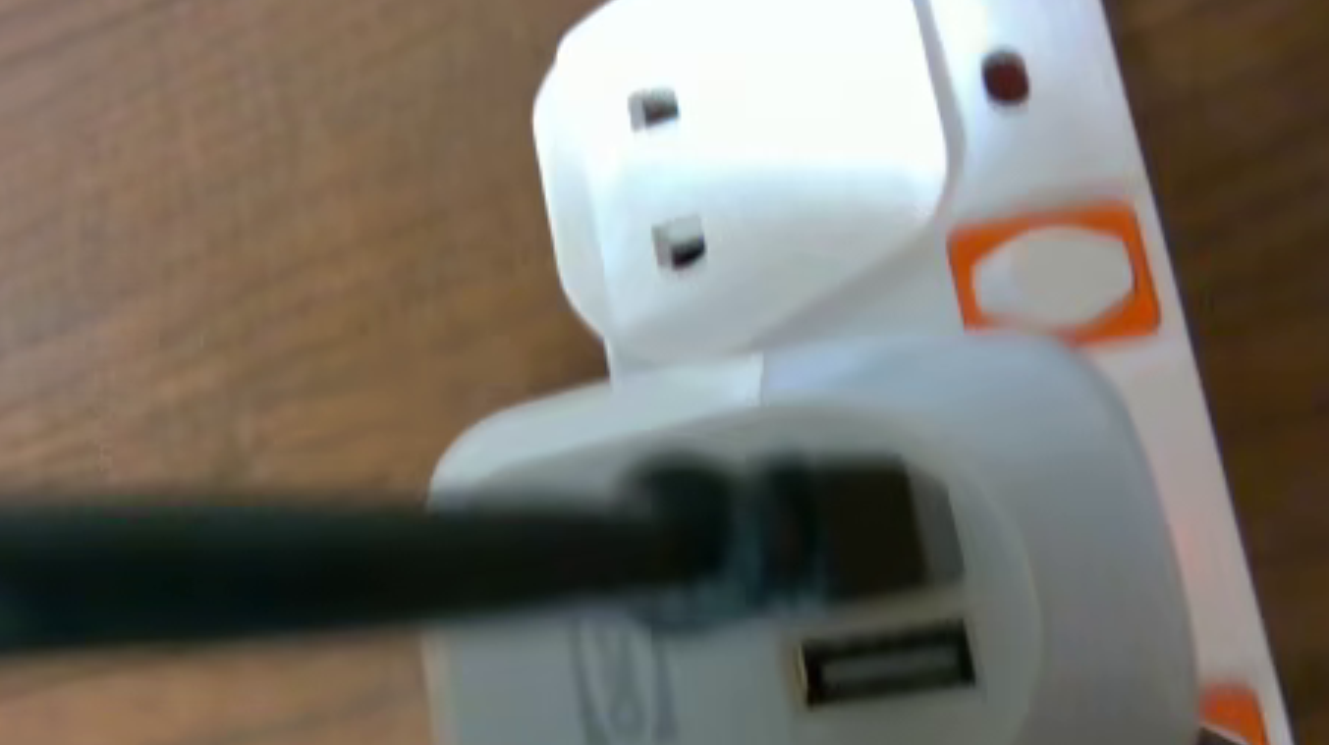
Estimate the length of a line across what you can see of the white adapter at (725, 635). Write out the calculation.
Physical span ≈ 6.4 cm
Opposite edges: (432, 681), (1174, 565)
Span in pixels = √((1174 − 432)² + (681 − 565)²) = 751 px
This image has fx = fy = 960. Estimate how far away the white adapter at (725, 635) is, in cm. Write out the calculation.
Distance = focal length × physical span ÷ span in pixels = 960 × 6.4 ÷ 751 = 8.2 cm
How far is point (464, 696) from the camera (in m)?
0.09
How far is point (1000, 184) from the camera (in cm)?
10.6
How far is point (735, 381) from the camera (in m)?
0.08
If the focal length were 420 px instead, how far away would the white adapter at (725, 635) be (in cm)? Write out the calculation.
Distance = focal length × physical span ÷ span in pixels = 420 × 6.4 ÷ 751 = 3.6 cm
